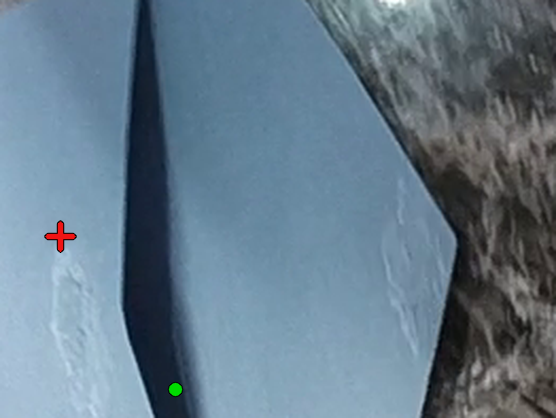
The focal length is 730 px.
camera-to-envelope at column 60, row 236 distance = 22.3 centimeters
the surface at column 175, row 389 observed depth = 19.8 centimeters
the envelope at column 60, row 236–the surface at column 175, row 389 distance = 6.2 centimeters
